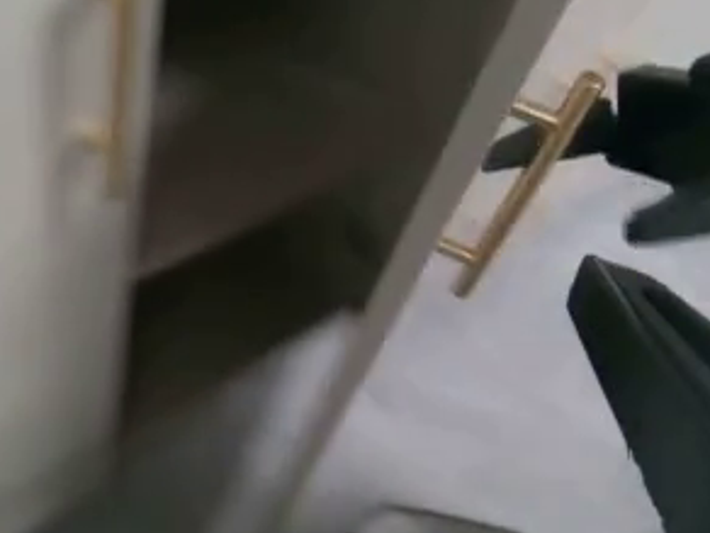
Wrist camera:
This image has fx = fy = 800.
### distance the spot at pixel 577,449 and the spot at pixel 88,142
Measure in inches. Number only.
36.4

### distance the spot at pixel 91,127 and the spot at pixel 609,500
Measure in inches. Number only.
37.7

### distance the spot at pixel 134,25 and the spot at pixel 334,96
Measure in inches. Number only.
16.8

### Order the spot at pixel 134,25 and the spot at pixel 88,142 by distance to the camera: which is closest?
spot at pixel 134,25

